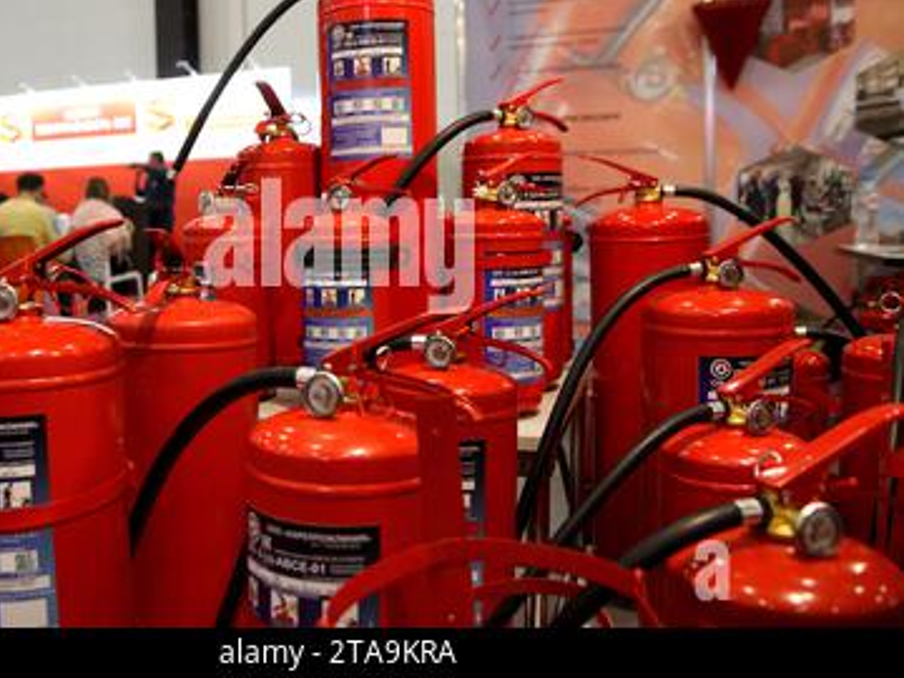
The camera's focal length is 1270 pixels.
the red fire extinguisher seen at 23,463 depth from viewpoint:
1.006 meters
